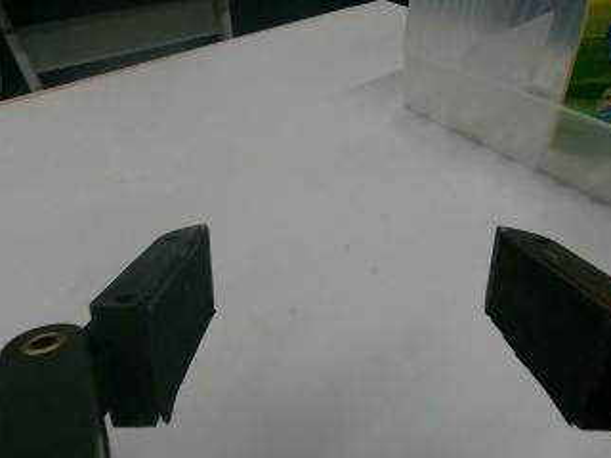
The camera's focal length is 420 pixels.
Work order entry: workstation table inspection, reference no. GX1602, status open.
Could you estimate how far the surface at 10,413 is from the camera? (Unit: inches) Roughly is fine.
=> 2
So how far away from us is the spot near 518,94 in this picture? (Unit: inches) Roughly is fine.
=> 11
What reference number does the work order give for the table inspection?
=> The work order's reference number is GX1602.
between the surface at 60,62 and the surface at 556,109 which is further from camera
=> surface at 60,62
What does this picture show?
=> A mostly bare white tabletop seen between two dark gripper jaws, with a translucent plastic bin at the upper right and something green and yellow visible by it.
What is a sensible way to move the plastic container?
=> Grip it firmly but gently by its rim or sides and keep it level so nothing inside tips out.
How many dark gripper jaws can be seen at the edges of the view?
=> Two
